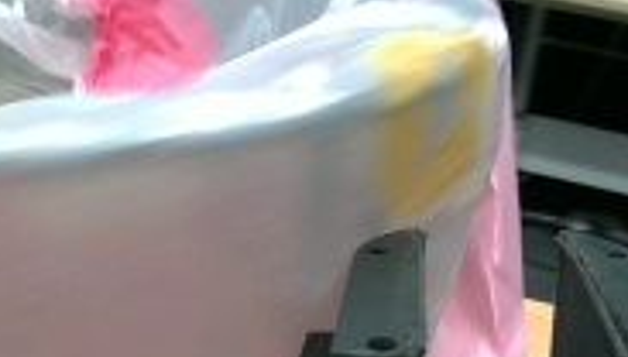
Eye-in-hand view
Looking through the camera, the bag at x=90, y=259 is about 9.7 centimetres away.
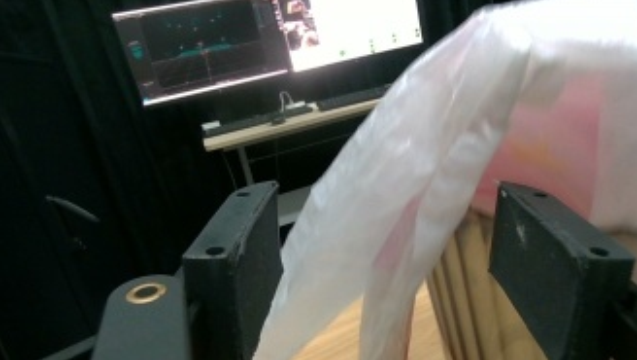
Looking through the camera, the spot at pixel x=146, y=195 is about 197.5 centimetres away.
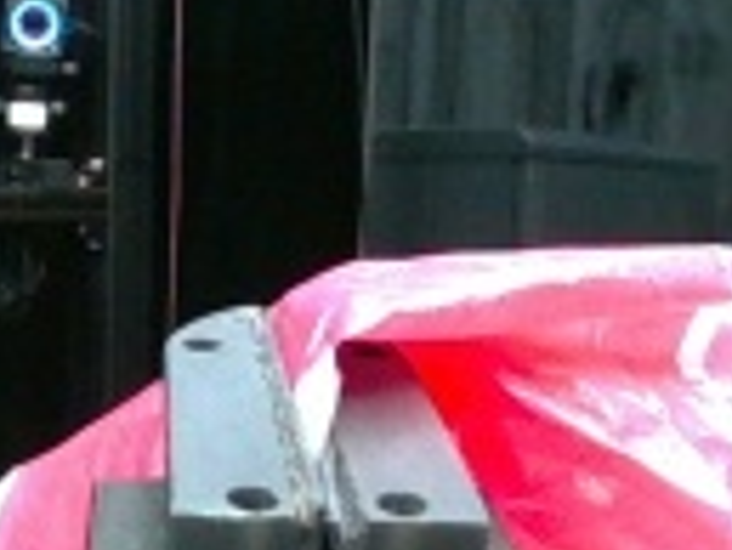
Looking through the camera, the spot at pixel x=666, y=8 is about 215.1 centimetres away.
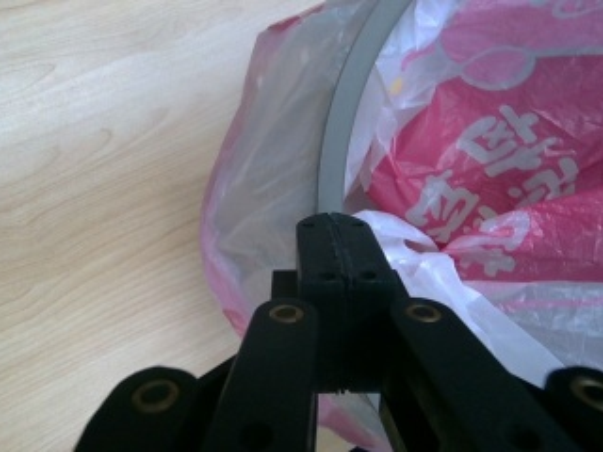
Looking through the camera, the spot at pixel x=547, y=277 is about 21.9 centimetres away.
